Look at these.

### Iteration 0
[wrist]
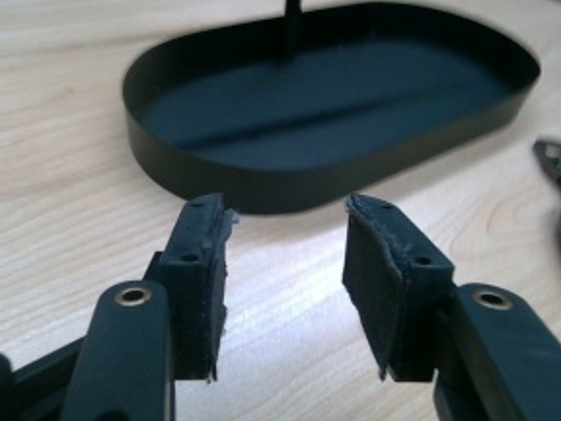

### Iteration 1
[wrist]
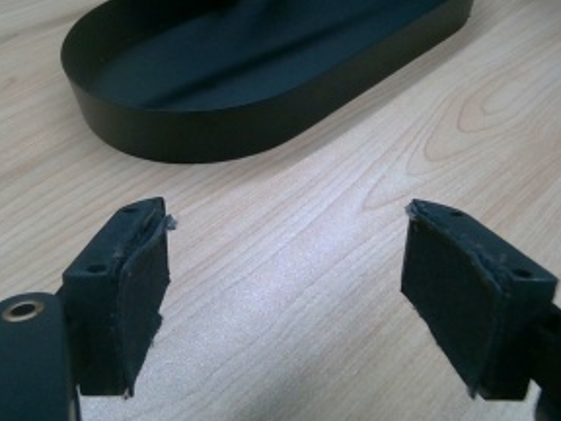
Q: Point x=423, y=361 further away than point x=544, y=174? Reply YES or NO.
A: NO
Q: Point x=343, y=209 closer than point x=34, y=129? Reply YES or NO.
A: YES
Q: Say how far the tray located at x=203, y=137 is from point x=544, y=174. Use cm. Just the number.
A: 15.4
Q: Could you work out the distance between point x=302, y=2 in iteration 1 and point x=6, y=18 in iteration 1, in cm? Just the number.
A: 23.3
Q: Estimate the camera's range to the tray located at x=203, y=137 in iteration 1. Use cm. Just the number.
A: 19.1
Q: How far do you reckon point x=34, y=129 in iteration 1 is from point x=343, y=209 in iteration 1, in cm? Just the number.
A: 17.2
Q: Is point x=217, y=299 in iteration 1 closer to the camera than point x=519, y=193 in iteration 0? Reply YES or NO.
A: YES
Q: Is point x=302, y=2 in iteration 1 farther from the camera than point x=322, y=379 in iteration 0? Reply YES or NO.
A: YES
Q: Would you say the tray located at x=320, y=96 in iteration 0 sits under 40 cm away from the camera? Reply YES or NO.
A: YES
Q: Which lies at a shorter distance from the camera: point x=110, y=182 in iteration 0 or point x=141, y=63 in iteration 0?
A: point x=110, y=182 in iteration 0
